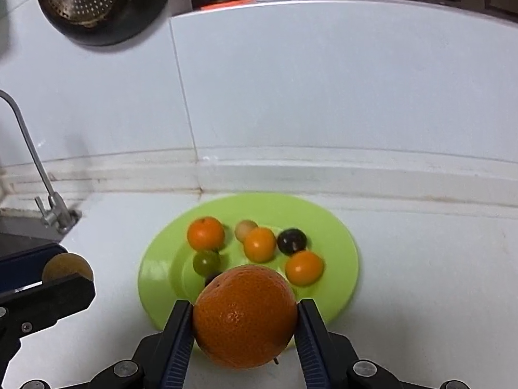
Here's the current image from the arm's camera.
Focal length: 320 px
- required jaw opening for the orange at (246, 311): 1.5 inches
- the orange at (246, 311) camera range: 3.9 inches
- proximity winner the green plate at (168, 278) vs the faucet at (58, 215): the green plate
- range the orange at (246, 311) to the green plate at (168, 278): 9.1 inches
